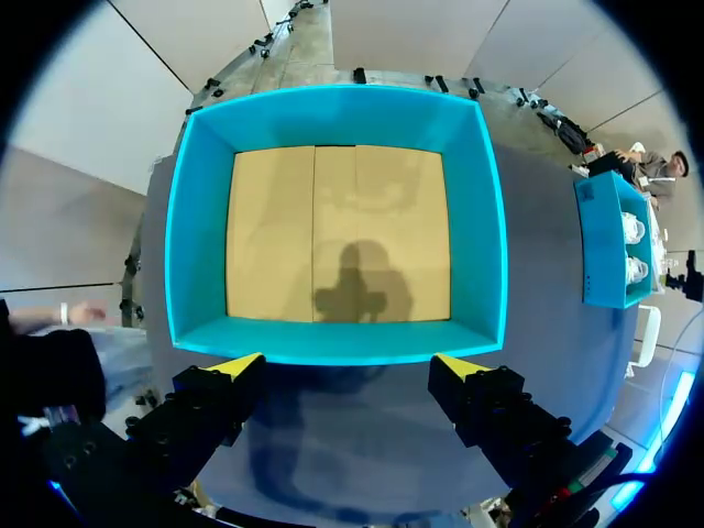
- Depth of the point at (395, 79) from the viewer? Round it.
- 111 centimeters.
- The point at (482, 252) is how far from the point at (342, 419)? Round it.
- 34 centimeters.
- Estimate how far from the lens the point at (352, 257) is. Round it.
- 34 centimeters.
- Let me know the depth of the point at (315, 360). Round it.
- 20 centimeters.
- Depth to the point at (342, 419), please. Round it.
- 34 centimeters.
